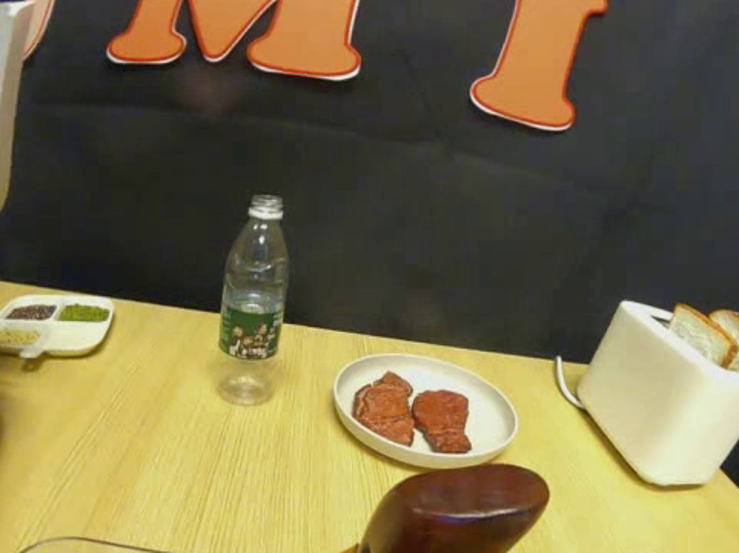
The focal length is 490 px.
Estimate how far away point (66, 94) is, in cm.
49.9
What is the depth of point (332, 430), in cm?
46.3
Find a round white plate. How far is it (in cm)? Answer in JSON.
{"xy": [432, 374], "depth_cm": 57.7}
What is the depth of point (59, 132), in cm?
52.7
